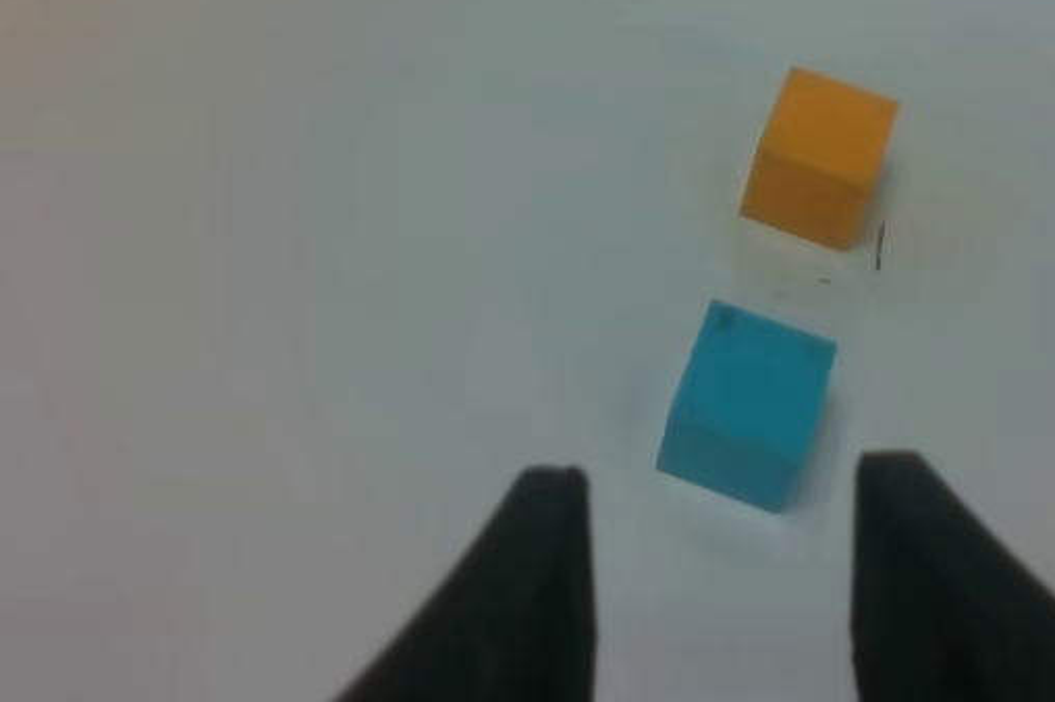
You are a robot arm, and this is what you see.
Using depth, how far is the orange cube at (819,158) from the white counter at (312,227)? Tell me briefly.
Straight line: 17.0 centimetres.
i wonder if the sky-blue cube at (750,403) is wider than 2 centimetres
Yes
